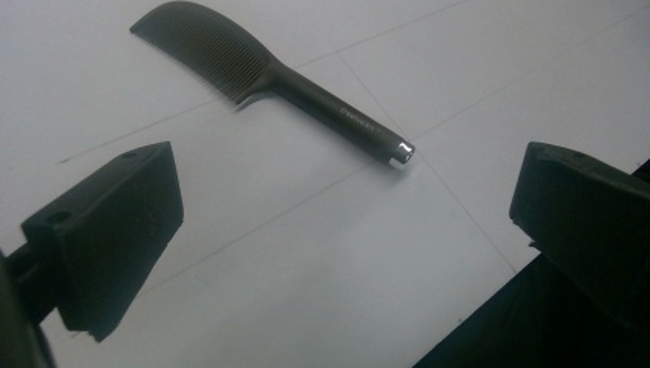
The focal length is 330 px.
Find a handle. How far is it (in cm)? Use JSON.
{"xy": [368, 134], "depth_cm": 21.2}
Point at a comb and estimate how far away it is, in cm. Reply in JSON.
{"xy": [196, 36], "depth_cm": 23.8}
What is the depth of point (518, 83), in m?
0.273
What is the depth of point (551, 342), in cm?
19.0
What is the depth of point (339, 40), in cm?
26.3
